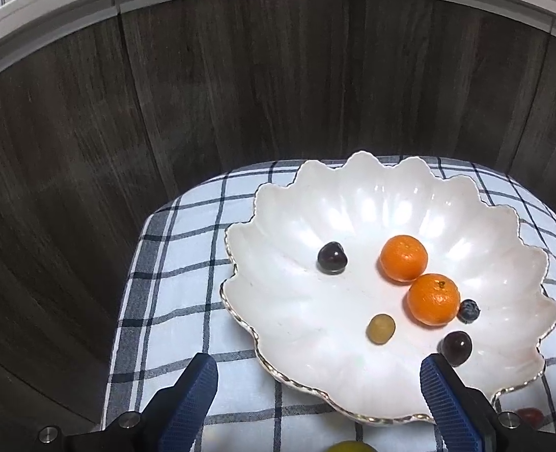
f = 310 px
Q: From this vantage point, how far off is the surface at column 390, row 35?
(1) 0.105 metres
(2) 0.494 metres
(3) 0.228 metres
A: 2
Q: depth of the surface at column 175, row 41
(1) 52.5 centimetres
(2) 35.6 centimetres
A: 2
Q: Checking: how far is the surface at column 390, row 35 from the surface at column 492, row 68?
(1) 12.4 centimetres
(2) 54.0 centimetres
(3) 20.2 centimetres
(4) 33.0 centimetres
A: 3
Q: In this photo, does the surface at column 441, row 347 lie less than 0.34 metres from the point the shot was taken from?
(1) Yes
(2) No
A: 1
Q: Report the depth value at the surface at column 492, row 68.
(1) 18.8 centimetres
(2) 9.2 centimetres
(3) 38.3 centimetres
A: 3
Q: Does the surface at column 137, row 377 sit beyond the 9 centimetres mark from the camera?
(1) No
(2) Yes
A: 2
